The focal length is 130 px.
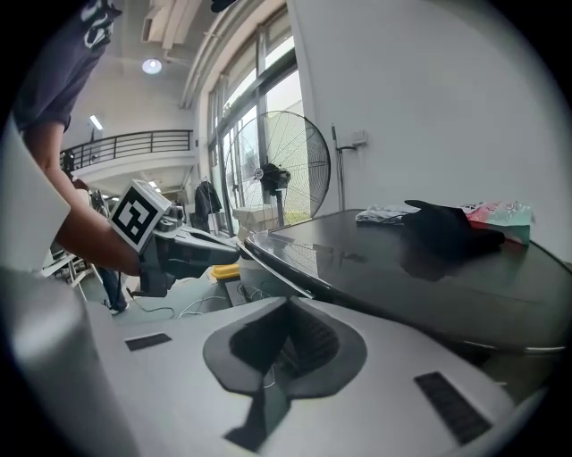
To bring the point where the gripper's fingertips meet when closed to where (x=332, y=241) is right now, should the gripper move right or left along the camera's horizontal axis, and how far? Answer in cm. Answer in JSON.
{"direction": "right", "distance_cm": 7.1}

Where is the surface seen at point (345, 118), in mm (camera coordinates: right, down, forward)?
(361, -698, 661)

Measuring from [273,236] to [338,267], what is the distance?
14.3 centimetres

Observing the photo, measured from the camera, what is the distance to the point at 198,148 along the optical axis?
3246mm

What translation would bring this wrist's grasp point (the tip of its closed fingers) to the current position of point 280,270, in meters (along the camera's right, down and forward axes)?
(-0.001, -0.009, 0.040)

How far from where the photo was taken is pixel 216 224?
3.830 meters

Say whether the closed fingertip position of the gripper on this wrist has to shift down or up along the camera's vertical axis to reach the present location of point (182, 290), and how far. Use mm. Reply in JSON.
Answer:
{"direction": "down", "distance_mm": 669}

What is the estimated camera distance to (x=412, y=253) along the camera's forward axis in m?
0.127

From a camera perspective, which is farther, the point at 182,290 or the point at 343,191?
the point at 182,290

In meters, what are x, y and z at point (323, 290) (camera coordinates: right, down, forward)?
(0.033, 0.055, 0.114)

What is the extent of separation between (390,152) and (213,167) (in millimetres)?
4289

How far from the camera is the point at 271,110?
150.0 centimetres

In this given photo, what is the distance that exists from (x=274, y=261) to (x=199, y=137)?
486.5 cm

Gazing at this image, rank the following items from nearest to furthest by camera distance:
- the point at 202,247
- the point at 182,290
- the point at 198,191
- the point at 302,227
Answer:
the point at 202,247
the point at 302,227
the point at 182,290
the point at 198,191

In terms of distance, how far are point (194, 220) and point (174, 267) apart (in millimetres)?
4619

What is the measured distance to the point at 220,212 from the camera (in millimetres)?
3684

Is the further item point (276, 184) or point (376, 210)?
point (276, 184)

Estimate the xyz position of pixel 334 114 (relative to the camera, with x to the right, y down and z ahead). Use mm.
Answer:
(308, -755, 697)

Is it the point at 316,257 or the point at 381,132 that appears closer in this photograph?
the point at 316,257

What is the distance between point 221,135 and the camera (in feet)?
8.758

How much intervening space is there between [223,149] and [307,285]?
12.039 ft

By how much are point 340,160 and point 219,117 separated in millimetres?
3675

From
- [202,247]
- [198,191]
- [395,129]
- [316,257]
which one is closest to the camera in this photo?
[316,257]

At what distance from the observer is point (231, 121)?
2185mm

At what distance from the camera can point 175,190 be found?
3.864m

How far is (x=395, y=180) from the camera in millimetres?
587

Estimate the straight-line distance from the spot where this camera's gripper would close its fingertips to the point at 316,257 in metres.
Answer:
0.062
